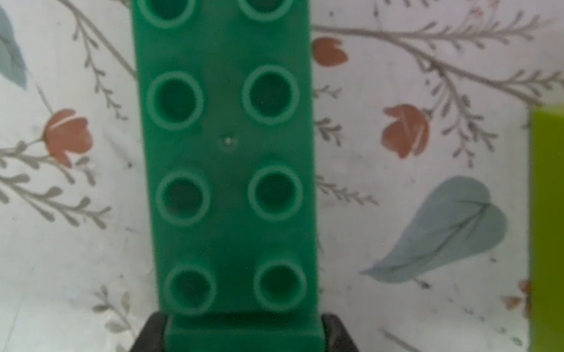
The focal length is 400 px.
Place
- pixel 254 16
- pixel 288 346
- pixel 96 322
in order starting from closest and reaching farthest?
pixel 254 16, pixel 288 346, pixel 96 322

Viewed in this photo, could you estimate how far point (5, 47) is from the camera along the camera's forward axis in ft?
0.272

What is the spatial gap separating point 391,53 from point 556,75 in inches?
1.46

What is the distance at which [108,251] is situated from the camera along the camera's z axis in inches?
3.88

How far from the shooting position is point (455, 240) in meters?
0.103

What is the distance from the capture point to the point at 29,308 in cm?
10.1

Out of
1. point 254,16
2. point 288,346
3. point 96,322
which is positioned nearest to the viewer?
point 254,16

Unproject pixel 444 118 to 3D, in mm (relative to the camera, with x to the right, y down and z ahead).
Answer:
(36, -13, 95)

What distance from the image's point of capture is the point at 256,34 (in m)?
0.065

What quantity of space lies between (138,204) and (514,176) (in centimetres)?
8.8

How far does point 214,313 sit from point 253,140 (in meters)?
0.034

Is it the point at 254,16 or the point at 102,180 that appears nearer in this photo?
the point at 254,16

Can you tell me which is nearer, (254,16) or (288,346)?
(254,16)

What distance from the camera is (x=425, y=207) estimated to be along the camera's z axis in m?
0.100

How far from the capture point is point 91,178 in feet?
0.305

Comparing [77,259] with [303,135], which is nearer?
[303,135]

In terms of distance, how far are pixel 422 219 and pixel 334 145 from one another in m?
0.027

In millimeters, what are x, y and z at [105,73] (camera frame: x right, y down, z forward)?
(-40, -22, 86)

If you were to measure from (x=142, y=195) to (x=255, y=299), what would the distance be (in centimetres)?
3.6

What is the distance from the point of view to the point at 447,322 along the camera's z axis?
10.9 centimetres

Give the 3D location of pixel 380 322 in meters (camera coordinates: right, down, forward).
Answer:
(0.024, 0.033, 0.108)

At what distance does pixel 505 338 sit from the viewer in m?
0.112
